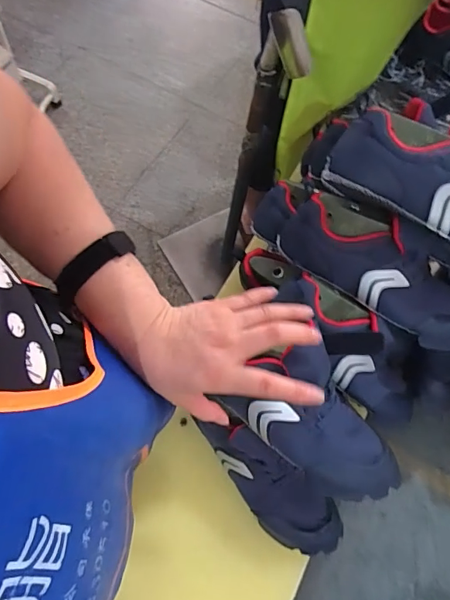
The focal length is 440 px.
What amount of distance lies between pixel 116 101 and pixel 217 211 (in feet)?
2.18

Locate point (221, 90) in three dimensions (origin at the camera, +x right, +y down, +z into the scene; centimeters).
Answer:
(-1.6, -91.1, 187.7)

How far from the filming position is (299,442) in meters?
0.47

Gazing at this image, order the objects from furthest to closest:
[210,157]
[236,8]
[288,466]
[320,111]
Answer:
[236,8]
[210,157]
[320,111]
[288,466]

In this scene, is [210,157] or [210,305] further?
[210,157]

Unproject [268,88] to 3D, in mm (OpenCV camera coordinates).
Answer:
(85, -420, 857)

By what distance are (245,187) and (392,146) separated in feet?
2.81

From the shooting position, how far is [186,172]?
5.589 ft

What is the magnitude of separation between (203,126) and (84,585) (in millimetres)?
1758

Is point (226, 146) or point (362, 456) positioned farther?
point (226, 146)

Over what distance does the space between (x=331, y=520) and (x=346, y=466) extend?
0.374ft

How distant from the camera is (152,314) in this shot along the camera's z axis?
390 mm

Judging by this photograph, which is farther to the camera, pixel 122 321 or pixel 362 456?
pixel 362 456

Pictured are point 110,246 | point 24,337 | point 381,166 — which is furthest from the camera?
point 381,166

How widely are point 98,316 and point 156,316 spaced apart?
50 millimetres

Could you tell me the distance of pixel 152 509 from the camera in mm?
569

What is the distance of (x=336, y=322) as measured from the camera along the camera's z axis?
0.52m

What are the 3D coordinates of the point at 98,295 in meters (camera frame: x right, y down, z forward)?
(-0.108, -0.005, 0.377)

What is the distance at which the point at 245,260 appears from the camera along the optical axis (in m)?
0.62

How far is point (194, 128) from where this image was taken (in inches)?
70.15

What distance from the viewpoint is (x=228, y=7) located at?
2.11 metres

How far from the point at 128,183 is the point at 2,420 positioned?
61.76 inches

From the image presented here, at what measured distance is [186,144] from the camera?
1.76 m
